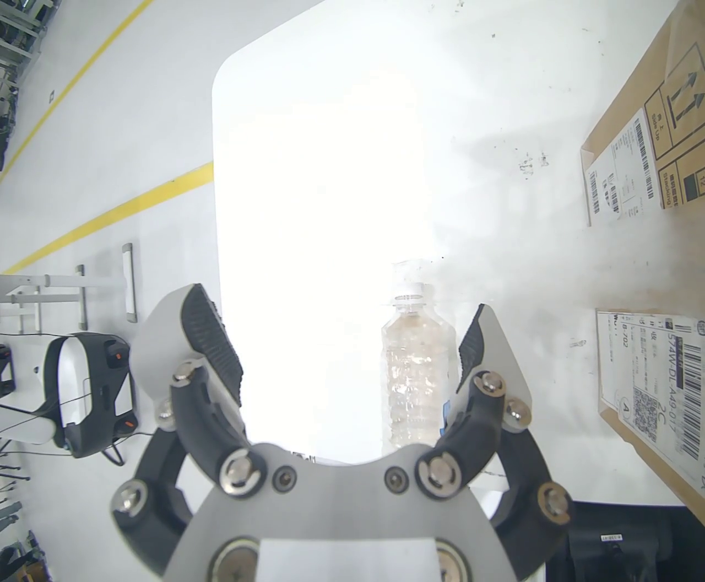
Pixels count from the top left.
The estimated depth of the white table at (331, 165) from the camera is 316 millimetres.
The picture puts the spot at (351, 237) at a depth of 308 millimetres.
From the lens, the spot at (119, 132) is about 1608 millimetres away.
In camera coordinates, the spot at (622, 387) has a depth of 168 millimetres.
